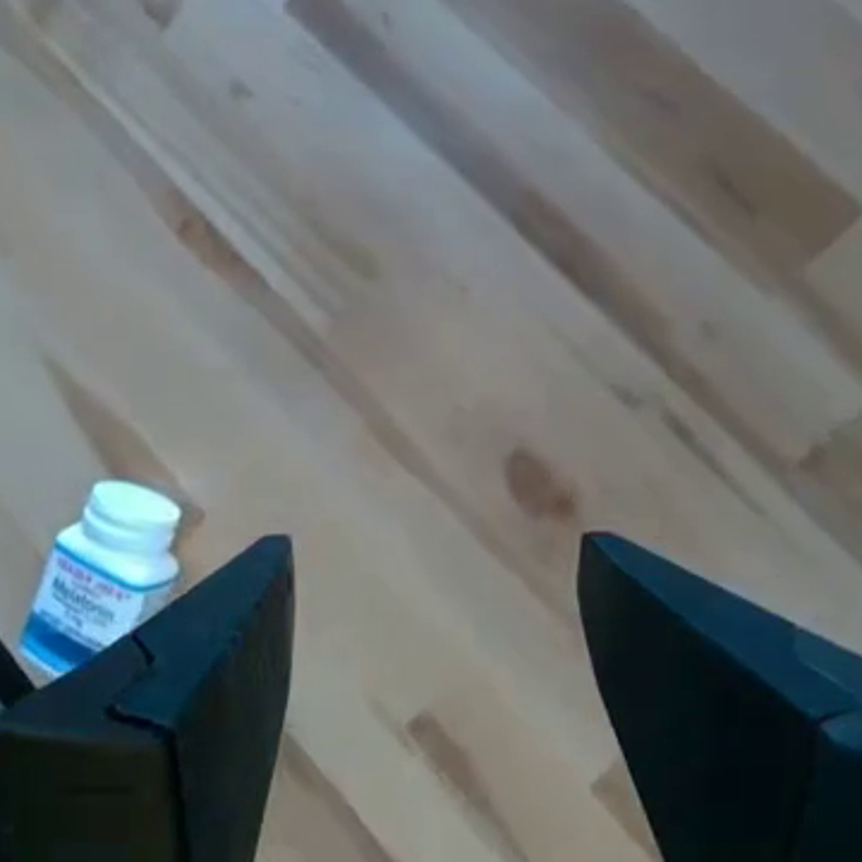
the white cap_width (centimetres): 3.8
the white-capped bluish bottle depth estimate (centimetres): 32.3
viewer distance to the white cap (centimetres): 32.9
estimated 3D distance, the white-capped bluish bottle at x=111, y=566 to the white cap at x=132, y=516 (centimetres): 2.2
